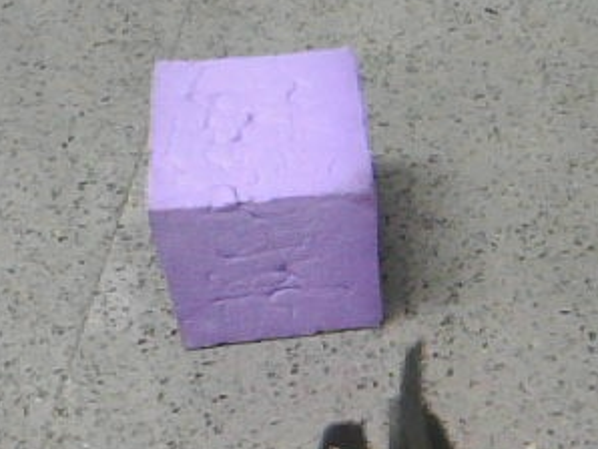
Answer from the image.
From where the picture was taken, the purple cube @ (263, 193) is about 25 centimeters away.
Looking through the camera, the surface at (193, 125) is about 27 centimeters away.
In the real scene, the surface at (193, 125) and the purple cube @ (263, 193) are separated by 3 centimeters, point to point.
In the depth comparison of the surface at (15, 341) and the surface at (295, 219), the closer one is the surface at (295, 219).
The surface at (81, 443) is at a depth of 27 centimeters.
